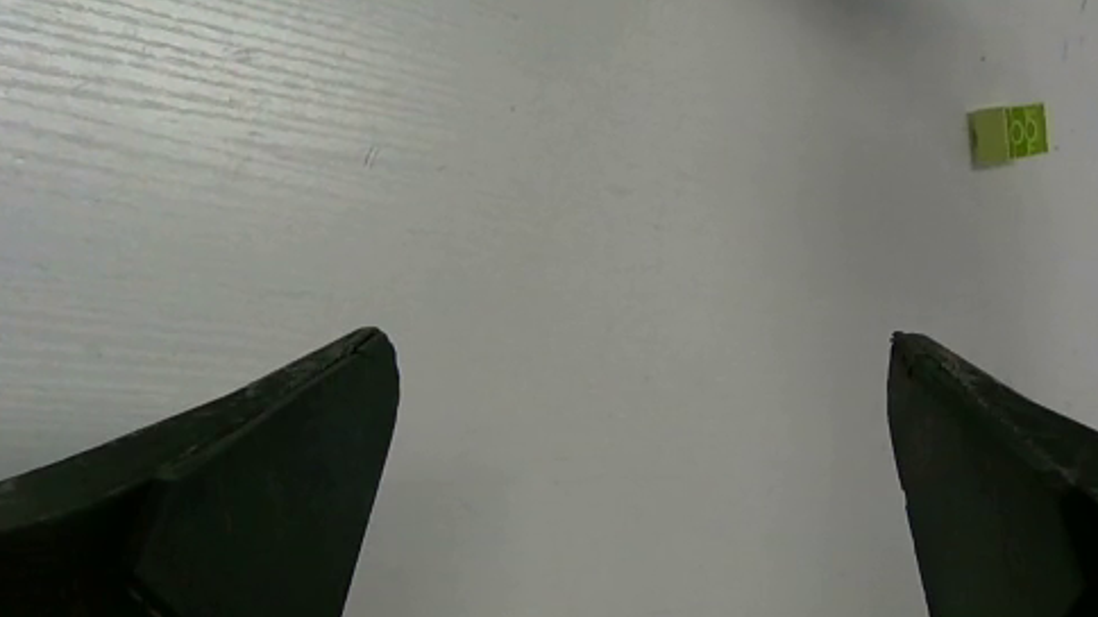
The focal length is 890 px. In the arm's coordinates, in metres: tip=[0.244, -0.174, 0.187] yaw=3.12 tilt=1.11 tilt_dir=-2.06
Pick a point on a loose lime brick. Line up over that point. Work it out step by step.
Loose lime brick: at (1006, 132)
Spot straight below the gripper: (284, 322)
Error right in the picture: about 0.383 m
Error up in the picture: about 0.101 m
Picture right, in the arm's axes = (cos(yaw), sin(yaw)) = (cos(3.12), sin(3.12)) = (-1.000, 0.022)
Picture up, in the arm's axes = (-sin(yaw), cos(yaw)) = (-0.022, -1.000)
Move = error right * picture right + error up * picture up = 0.383 * (-1.000, 0.022) + 0.101 * (-0.022, -1.000) = (-0.385, -0.093) m
Goal = tip + move = (0.244, -0.174) + (-0.385, -0.093) = (-0.141, -0.267) m
Distance to move = sqrt((-0.385)^2 + (-0.093)^2) = 0.396 m
Lined up before the move (within 0.02 m)? 0.396 >= 0.02, so no
